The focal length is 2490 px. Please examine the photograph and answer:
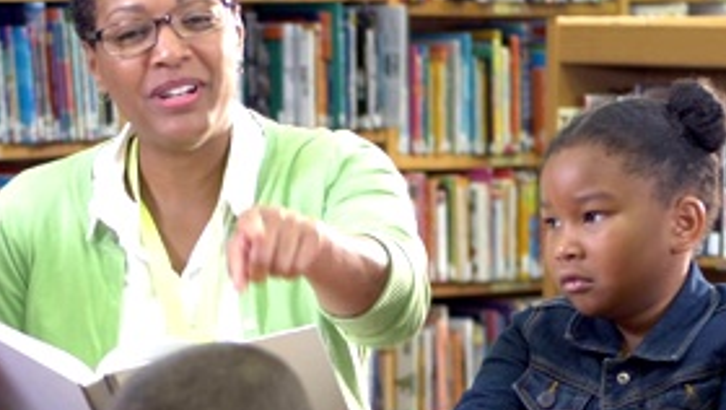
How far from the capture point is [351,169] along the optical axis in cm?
299

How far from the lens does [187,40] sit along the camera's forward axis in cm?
292

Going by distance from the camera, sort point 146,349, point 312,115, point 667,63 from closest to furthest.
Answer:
point 146,349 < point 667,63 < point 312,115

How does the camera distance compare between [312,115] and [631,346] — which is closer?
[631,346]

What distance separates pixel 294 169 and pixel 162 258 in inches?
7.6

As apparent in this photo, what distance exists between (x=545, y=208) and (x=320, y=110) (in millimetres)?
3142

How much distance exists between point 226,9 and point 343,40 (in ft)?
10.2

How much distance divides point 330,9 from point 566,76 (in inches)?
59.7

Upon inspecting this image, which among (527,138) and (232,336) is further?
(527,138)

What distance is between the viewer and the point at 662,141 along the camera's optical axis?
2.96 m

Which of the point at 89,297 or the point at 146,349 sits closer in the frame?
the point at 146,349

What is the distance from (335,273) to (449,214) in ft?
12.7

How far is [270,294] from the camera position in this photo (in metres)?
2.94

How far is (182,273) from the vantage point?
9.80ft

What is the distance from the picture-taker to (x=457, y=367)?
21.2ft

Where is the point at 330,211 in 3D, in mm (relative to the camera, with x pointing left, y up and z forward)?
(38, -8, 2933)

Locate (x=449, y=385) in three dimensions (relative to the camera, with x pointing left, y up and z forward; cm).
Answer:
(-23, -47, 647)

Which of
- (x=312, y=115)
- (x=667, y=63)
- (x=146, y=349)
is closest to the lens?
(x=146, y=349)

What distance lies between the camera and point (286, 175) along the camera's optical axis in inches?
118

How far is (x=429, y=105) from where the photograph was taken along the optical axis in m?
6.44

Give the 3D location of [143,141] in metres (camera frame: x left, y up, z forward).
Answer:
(0.26, 0.08, 3.00)

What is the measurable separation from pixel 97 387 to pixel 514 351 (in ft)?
2.00

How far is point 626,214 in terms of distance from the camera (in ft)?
9.41
